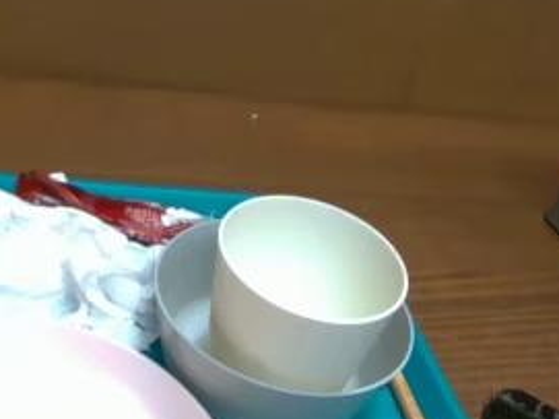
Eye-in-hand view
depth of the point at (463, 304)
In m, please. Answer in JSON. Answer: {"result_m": 0.434}
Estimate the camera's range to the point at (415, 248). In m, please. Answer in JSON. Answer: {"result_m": 0.476}
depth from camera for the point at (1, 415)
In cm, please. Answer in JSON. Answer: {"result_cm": 26.6}
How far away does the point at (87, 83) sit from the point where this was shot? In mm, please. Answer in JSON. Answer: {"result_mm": 580}
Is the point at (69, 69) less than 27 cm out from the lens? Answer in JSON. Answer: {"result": false}
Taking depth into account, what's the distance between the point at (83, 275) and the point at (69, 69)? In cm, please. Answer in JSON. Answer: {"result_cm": 30.5}
